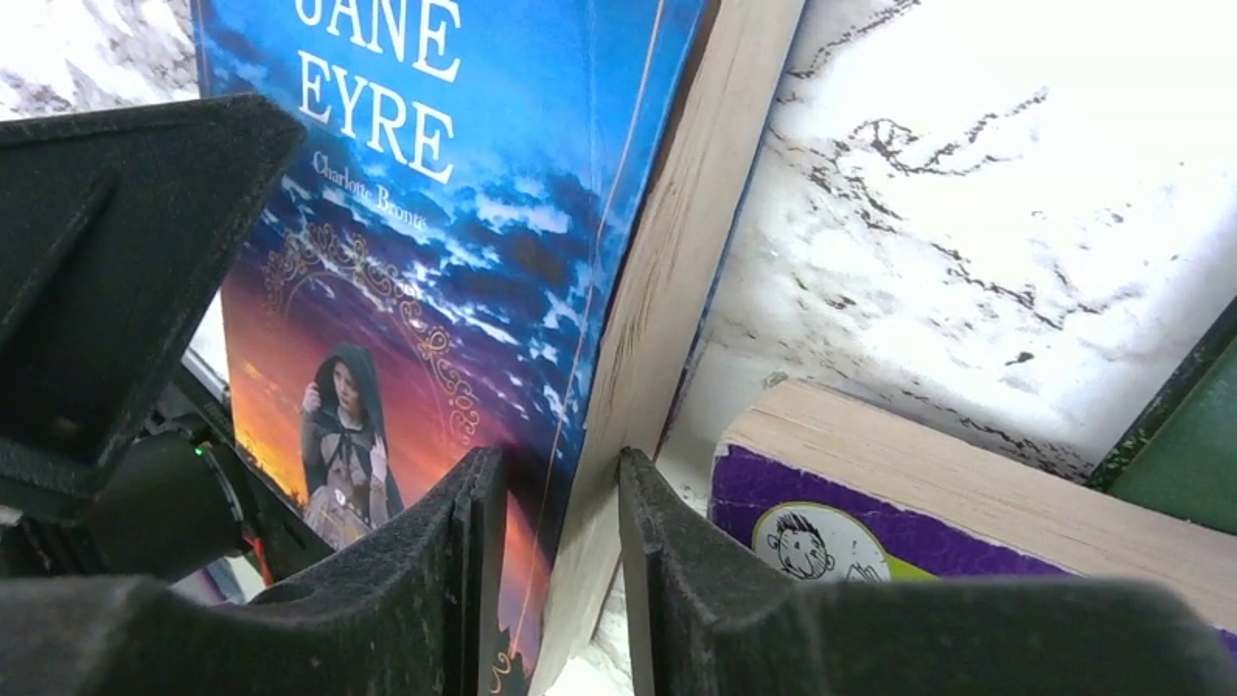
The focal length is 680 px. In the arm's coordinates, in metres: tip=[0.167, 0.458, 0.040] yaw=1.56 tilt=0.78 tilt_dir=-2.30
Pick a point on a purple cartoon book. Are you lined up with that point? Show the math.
Purple cartoon book: pixel (916, 513)
Spot straight below the gripper: (560, 462)
Error right in the picture ~ 0.073 m
Error up in the picture ~ 0.021 m, after correcting for the viewing angle (in raw pixels, the point is below the landing spot)
Picture right, in the arm's axes = (cos(yaw), sin(yaw)) = (cos(1.56), sin(1.56)) = (0.011, 1.000)
Picture up, in the arm's axes = (-sin(yaw), cos(yaw)) = (-1.000, 0.011)
Move = error right * picture right + error up * picture up = 0.073 * (0.011, 1.000) + 0.021 * (-1.000, 0.011) = (-0.020, 0.073) m
Goal = tip + move = (0.167, 0.458) + (-0.020, 0.073) = (0.147, 0.531) m
Length of the move = sqrt((-0.020)**2 + 0.073**2) = 0.076 m
Lined up (within 0.02 m)? 0.076 >= 0.02, so no
